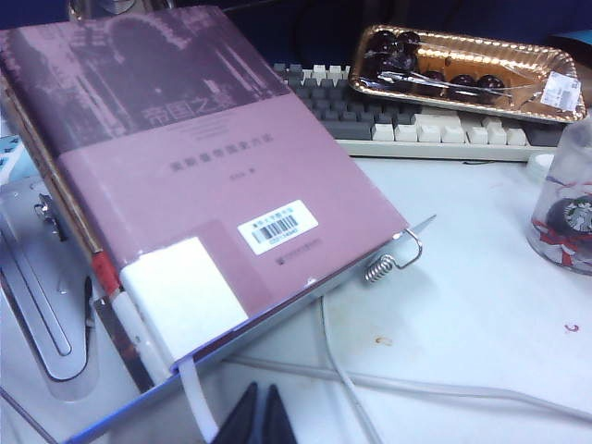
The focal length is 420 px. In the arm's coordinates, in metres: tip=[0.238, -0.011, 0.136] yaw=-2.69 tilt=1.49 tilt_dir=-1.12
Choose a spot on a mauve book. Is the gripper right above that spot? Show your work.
Mauve book: at (186, 177)
Going straight down, the gripper lands: below the image
Error right in the image ~ -0.053 m
Error up in the image ~ 0.134 m
Image right, in the arm's axes = (cos(yaw), sin(yaw)) = (cos(-2.69), sin(-2.69)) = (-0.900, -0.436)
Image up, in the arm's axes = (-sin(yaw), cos(yaw)) = (0.436, -0.900)
Move = error right * image right + error up * image up = -0.053 * (-0.900, -0.436) + 0.134 * (0.436, -0.900) = (0.106, -0.097) m
Target = tip + move = (0.238, -0.011) + (0.106, -0.097) = (0.344, -0.108) m
Length of the move = sqrt(0.106**2 + (-0.097)**2) = 0.144 m
Lined up (within 0.02 m)? 0.144 >= 0.02, so no
